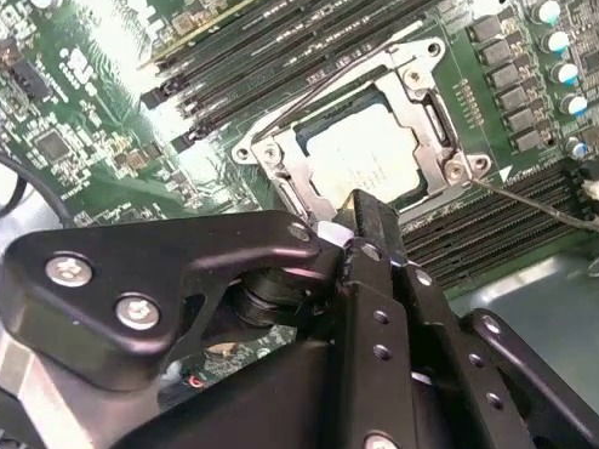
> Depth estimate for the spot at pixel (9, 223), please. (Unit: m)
0.262m.
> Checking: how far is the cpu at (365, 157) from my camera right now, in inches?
8.4in.
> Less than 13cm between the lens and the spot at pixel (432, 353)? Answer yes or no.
Yes.
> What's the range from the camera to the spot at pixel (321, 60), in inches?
8.0in.
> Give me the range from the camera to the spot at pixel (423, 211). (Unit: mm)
232mm.
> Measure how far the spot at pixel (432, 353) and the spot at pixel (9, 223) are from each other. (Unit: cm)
24.6cm.
